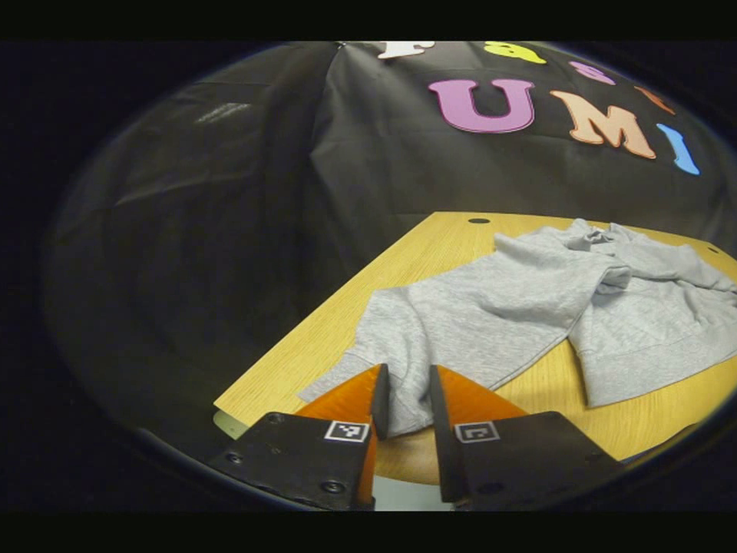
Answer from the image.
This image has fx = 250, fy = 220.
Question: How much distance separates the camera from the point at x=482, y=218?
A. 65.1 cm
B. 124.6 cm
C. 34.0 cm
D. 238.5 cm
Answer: A. 65.1 cm

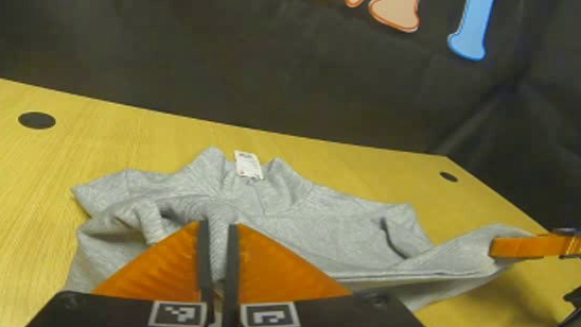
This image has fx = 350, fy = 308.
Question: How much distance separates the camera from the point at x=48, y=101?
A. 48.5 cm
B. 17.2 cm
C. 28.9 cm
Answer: A. 48.5 cm

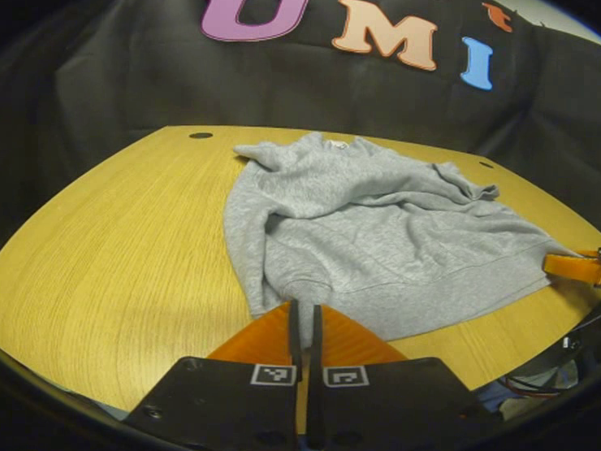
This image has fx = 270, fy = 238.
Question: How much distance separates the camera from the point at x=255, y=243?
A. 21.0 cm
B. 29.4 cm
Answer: A. 21.0 cm

